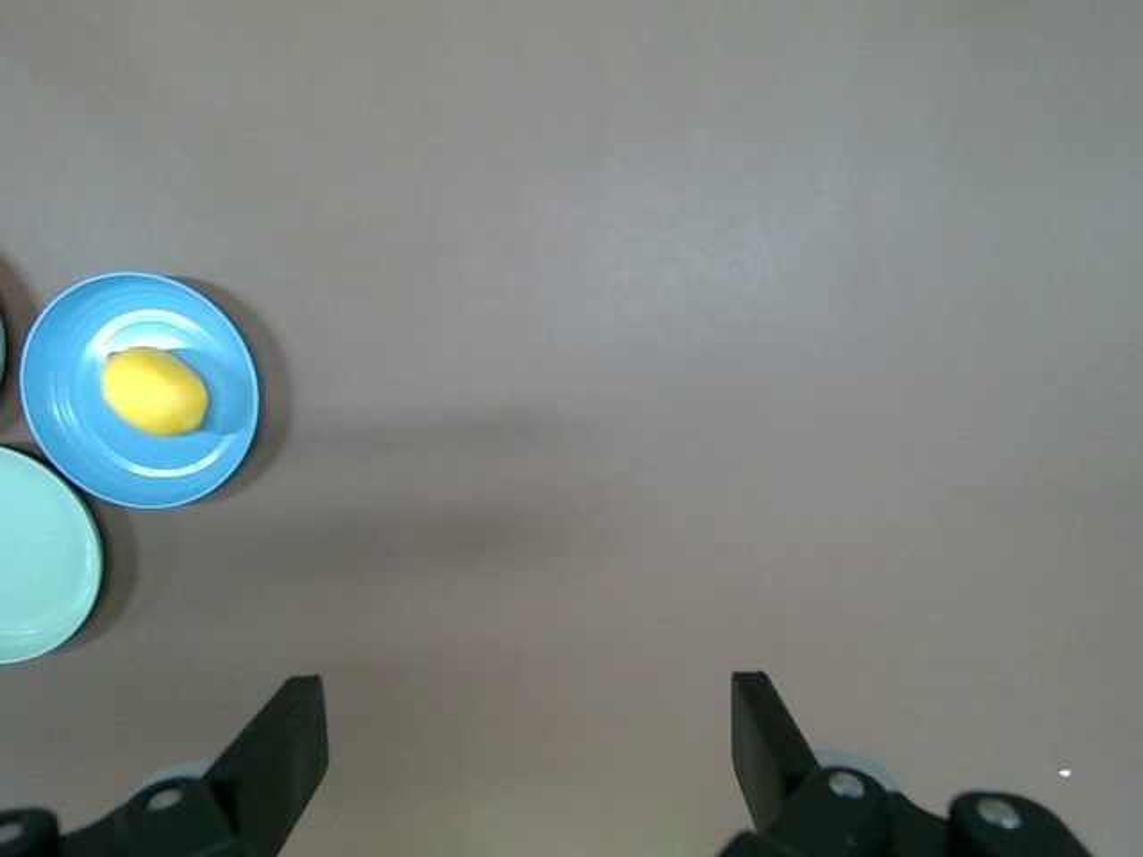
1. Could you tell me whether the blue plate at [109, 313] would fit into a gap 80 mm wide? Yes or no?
no
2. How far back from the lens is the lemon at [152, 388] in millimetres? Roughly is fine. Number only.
528
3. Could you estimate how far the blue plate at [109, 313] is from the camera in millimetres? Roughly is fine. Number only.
567
